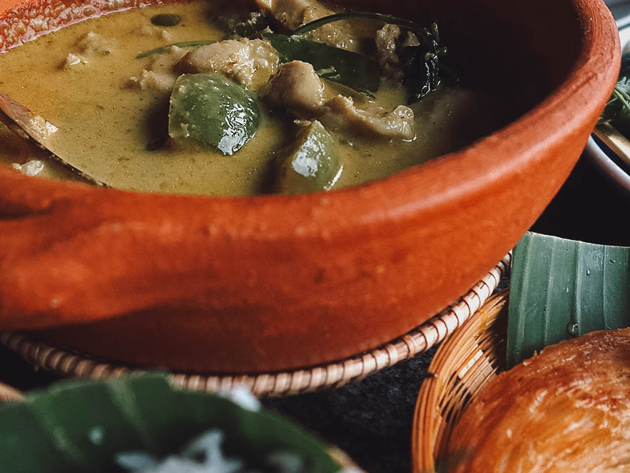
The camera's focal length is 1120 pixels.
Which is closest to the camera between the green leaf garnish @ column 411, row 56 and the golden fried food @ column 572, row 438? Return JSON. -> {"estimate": "golden fried food"}
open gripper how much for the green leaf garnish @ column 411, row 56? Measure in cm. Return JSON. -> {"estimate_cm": 2.7}
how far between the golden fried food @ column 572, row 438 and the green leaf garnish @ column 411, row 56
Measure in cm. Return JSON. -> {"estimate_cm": 14.9}
